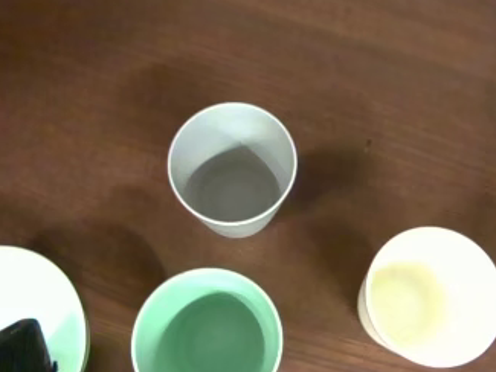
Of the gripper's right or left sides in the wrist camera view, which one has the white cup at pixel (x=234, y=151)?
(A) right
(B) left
B
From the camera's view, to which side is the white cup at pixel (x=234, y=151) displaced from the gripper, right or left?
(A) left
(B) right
A
